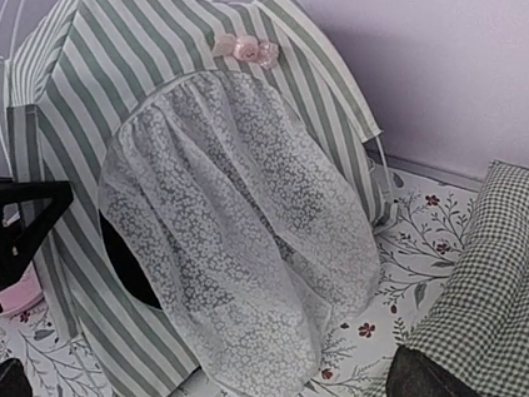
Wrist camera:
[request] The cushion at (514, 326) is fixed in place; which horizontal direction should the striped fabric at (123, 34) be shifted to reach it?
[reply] Right.
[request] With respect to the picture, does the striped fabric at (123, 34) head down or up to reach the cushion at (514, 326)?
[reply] Down.
